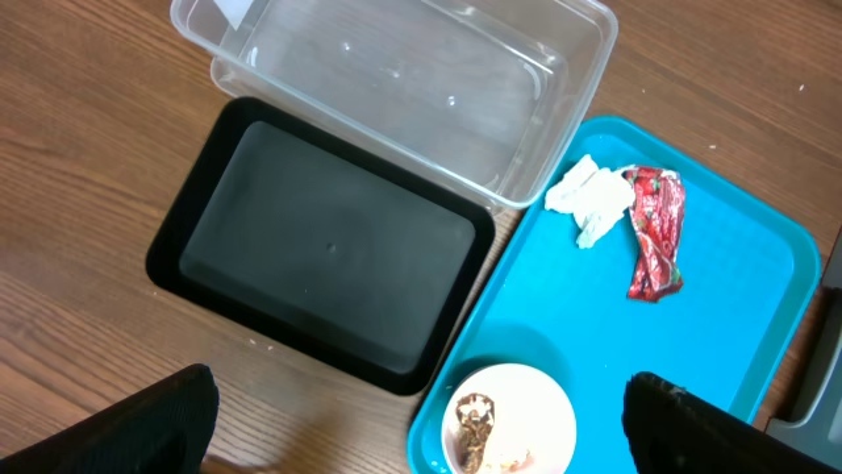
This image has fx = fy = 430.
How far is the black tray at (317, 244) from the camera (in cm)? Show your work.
True size ~ 27.9 cm
Edges: (186, 182), (458, 312)
Apparent size = sqrt((458 - 186)**2 + (312 - 182)**2) = 301 px
Distance from the camera = focal length * true size / apparent size = 430 * 27.9 / 301 = 39.9 cm
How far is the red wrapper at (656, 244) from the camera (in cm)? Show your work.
True size ~ 13.0 cm
Edges: (654, 169), (658, 300)
Apparent size = sqrt((658 - 654)**2 + (300 - 169)**2) = 131 px
Distance from the camera = focal length * true size / apparent size = 430 * 13.0 / 131 = 42.7 cm
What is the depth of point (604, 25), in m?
0.35
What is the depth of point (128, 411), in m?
0.07
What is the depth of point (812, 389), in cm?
42.6
